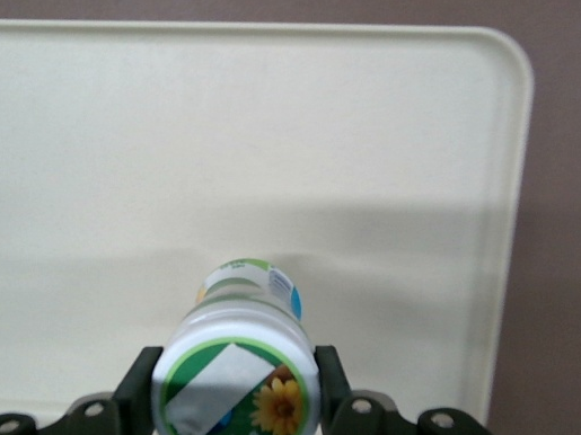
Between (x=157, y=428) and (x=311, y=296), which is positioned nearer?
(x=157, y=428)

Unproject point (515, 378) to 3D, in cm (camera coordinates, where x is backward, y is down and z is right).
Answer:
(-29.7, 10.7, 15.0)

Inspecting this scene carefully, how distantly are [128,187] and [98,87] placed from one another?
63 mm

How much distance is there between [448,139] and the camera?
0.263 meters

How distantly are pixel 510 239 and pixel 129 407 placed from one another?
0.804 feet

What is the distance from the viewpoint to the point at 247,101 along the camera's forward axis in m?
0.258

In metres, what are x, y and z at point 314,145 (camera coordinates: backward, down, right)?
(-0.263, -0.043, 0.014)

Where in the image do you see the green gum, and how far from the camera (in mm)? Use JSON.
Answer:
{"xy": [237, 398], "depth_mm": 131}

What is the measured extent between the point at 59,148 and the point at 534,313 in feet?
1.051

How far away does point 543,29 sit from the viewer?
25.2 cm

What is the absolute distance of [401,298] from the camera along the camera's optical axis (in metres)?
0.283

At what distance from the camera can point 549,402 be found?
0.301 metres

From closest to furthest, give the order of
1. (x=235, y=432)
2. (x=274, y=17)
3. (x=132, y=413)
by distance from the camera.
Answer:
(x=132, y=413), (x=235, y=432), (x=274, y=17)

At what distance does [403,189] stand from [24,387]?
0.957 feet

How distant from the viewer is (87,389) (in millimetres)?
296

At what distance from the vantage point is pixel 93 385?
0.970 ft

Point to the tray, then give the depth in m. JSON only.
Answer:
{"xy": [37, 167], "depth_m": 0.265}

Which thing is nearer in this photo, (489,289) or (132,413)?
(132,413)

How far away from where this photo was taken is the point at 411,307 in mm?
284
